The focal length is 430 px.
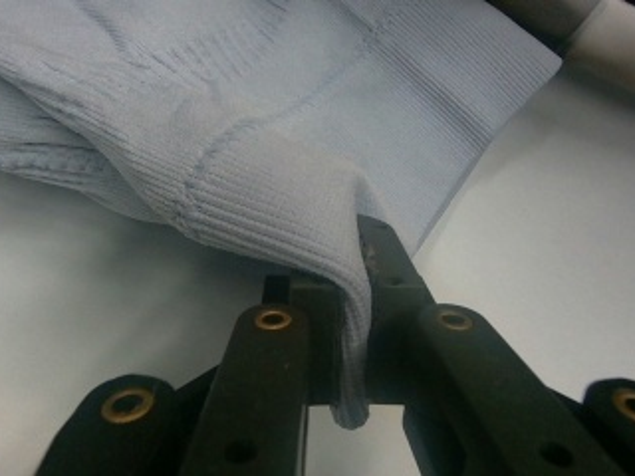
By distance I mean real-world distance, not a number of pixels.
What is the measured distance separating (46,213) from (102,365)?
0.050 meters

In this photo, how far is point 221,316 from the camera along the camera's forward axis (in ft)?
0.370

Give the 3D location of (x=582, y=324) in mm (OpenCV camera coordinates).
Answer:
(91, 30, 151)

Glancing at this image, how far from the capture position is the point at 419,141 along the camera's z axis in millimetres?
173

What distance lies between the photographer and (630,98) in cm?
21.2

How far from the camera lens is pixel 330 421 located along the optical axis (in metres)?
0.121

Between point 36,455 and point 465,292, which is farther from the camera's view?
point 465,292

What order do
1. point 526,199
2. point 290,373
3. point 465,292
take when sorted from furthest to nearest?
point 526,199 > point 465,292 > point 290,373

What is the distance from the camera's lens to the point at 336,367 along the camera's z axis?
8.3 cm

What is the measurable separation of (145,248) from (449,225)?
4.09 inches

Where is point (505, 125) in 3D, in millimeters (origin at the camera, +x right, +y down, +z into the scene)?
(79, -48, 186)

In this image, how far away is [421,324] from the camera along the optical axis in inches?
2.93

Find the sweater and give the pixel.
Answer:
(254, 169)

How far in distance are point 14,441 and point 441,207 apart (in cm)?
14.8

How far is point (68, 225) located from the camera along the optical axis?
12.2 cm

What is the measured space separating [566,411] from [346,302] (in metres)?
0.040

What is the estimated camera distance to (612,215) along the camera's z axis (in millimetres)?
176

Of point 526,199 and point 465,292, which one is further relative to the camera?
point 526,199
